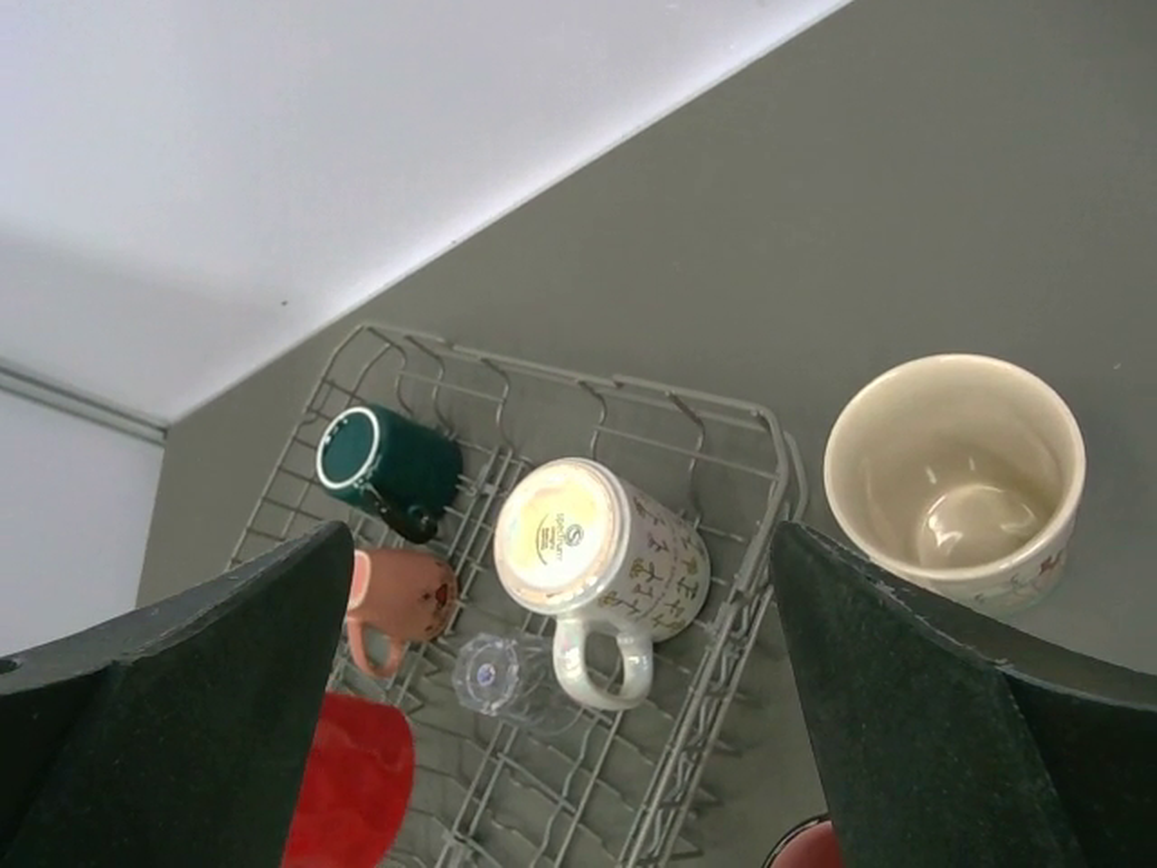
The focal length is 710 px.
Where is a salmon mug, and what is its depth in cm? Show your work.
Position in the image: (400, 606)
Edge pixels: (402, 548), (402, 662)
Size in pixels = 662 - 548 = 114 px
Physical size: about 9.1 cm
Depth = focal length * physical size / size in pixels = 710 * 9.1 / 114 = 56.7 cm
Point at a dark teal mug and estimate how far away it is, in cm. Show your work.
Position in the image: (389, 462)
Edge pixels: (324, 431), (452, 502)
Size in pixels = sqrt((452 - 324)^2 + (502 - 431)^2) = 146 px
Physical size: about 12.0 cm
Depth = focal length * physical size / size in pixels = 710 * 12.0 / 146 = 58.4 cm
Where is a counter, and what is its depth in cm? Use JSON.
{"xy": [940, 163], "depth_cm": 47.5}
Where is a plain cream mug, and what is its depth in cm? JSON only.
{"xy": [955, 474], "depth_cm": 37.5}
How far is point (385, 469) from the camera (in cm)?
55.2
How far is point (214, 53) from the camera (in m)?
0.583
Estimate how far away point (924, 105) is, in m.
0.499
